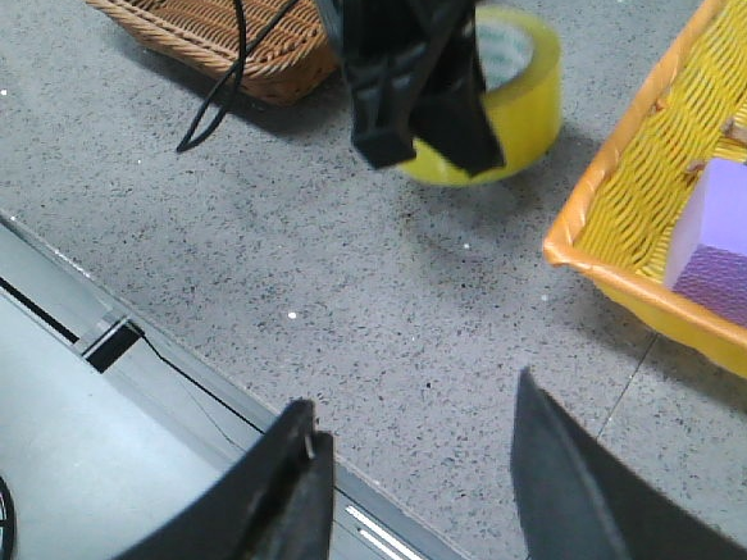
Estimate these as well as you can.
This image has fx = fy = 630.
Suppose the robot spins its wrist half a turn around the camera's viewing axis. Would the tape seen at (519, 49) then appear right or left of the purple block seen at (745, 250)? right
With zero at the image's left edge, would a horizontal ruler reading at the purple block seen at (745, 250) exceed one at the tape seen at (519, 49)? yes
